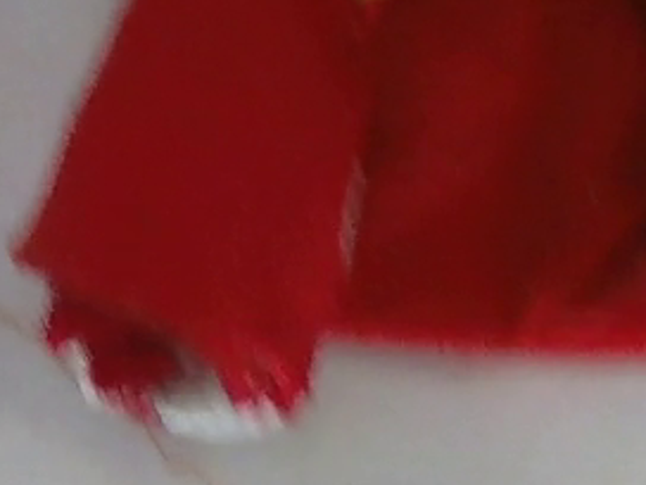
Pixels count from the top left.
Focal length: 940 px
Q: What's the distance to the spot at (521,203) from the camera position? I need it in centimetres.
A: 12.8 centimetres
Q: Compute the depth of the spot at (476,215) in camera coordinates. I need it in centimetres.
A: 12.8 centimetres
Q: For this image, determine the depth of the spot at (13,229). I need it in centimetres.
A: 13.4 centimetres
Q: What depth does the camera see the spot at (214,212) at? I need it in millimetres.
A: 99 millimetres
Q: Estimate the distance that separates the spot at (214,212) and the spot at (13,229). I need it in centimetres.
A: 4.9 centimetres
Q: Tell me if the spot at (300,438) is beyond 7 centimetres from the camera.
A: yes
